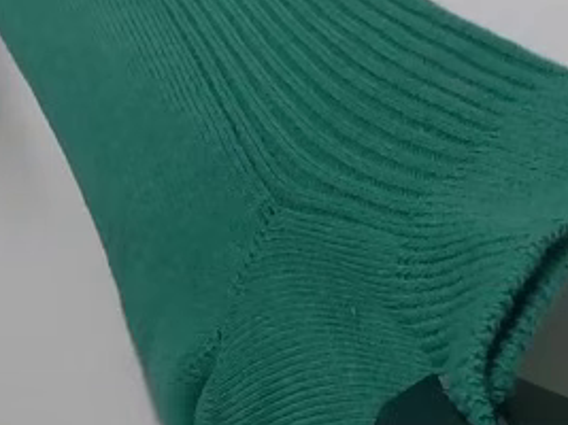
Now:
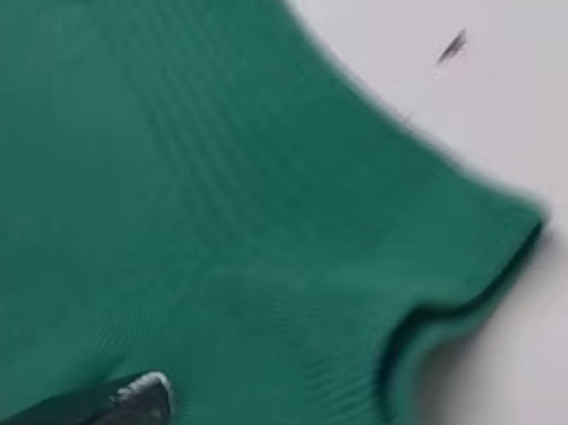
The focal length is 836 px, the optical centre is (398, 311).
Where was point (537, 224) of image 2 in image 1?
moved
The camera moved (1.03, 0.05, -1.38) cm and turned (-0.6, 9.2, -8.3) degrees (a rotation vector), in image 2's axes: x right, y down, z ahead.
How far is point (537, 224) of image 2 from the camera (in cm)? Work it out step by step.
Same point in image 1: it moved, so can't triangulate
Depth by eye ≈ 14.3 cm
